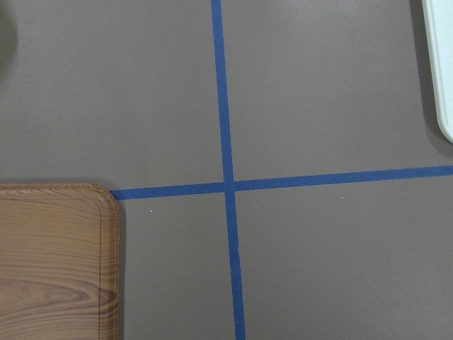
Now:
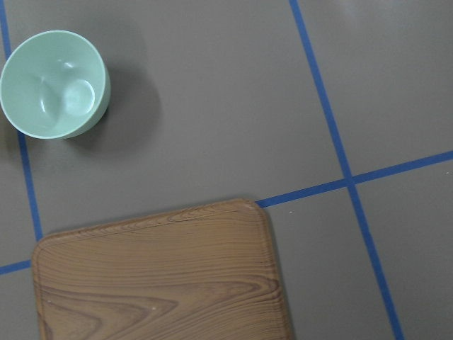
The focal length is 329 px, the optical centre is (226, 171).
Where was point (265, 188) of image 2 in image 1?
[126, 176]
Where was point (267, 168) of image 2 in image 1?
[133, 151]
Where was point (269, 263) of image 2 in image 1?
[106, 269]
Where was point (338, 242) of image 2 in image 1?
[199, 258]
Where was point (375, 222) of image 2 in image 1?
[247, 241]
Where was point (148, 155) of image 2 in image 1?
out of view
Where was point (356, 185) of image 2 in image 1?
[235, 193]
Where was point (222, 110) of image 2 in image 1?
[94, 68]
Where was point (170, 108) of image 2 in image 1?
[28, 50]
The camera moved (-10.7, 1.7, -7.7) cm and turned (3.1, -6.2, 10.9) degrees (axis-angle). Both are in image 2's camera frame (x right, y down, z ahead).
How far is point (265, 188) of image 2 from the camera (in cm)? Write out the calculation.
In image 1: (126, 176)
Lens distortion: small
With the camera's turn undone = (126, 176) rotated by (-3.1, 6.2, -10.9) degrees = (168, 208)
Parallax in x = 168 - 265 = -97 px
Pixels from centre = 168 - 226 = -58 px
Depth = (focal length · move right - pixels from centre · move ahead) / parallax = (329 · (-10.7) - (-58) · (-7.7)) / (-97) = (-3520.3 - 446.6) / (-97) = -3966.9 / (-97) = 40.9 cm
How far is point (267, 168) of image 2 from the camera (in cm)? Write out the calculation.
In image 1: (133, 151)
Lens distortion: small
With the camera's turn undone = (133, 151) rotated by (-3.1, 6.2, -10.9) degrees = (170, 183)
Parallax in x = 170 - 267 = -97 px
Pixels from centre = 170 - 226 = -56 px
Depth = (focal length · move right - pixels from centre · move ahead) / parallax = (329 · (-10.7) - (-56) · (-7.7)) / (-97) = (-3520.3 - 431.2) / (-97) = -3951.5 / (-97) = 40.7 cm
